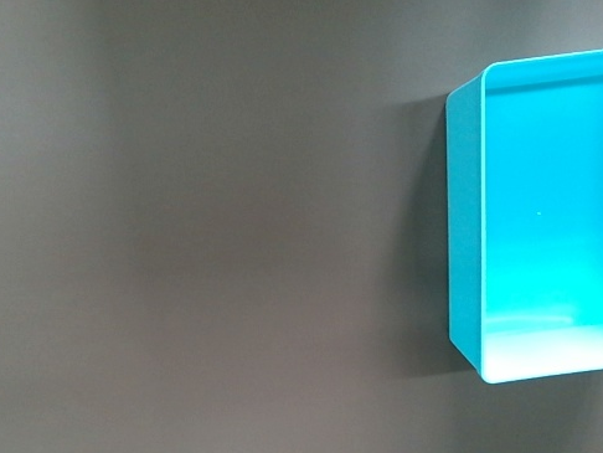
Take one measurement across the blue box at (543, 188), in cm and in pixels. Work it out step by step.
Physical size ≈ 32.2 cm
Opposite edges: (543, 57), (543, 375)
Size in the image = 375 - 57 = 318 px
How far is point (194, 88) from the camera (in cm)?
52.7
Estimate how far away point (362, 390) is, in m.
0.62
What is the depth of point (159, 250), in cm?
57.1
